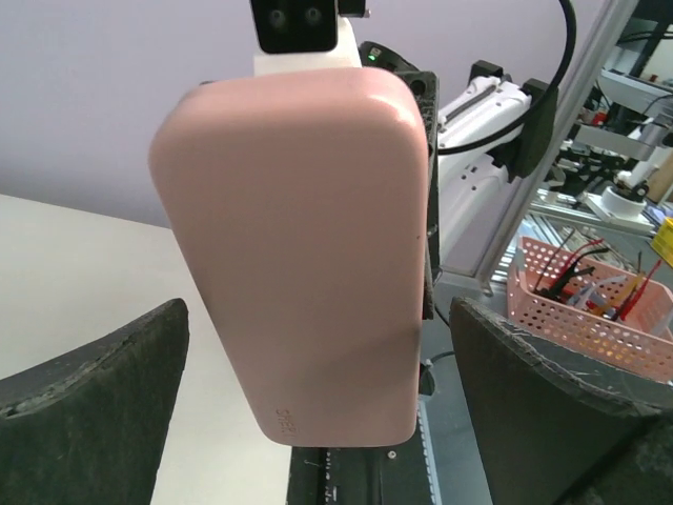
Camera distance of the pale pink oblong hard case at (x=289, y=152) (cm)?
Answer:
~10.5 cm.
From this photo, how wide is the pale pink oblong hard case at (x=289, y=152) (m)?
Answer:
~0.068 m.
